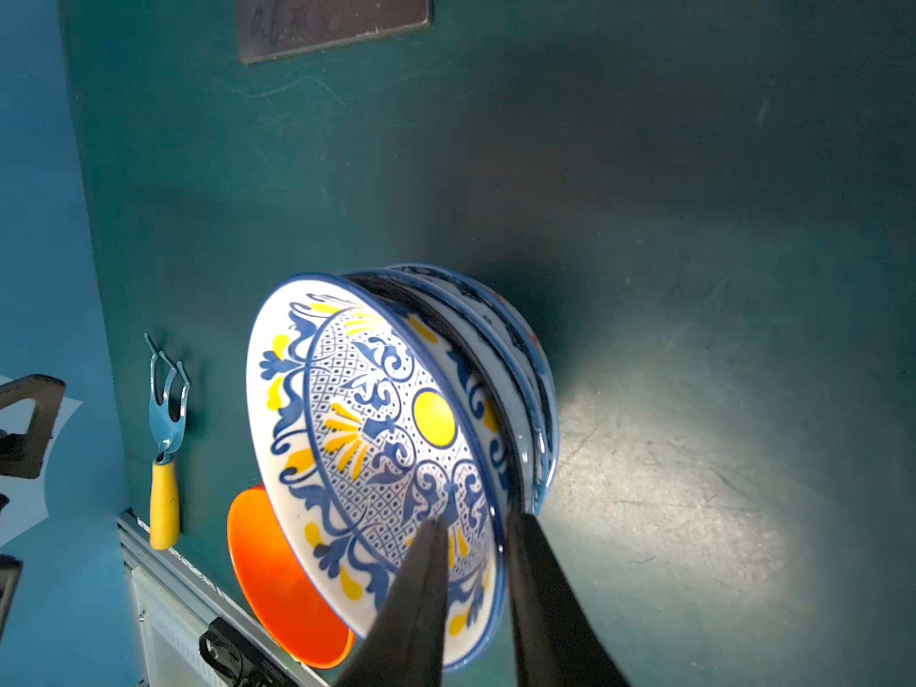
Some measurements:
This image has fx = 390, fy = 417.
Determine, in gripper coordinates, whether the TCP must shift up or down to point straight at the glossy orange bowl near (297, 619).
down
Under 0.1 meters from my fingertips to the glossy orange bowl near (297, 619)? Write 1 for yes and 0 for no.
0
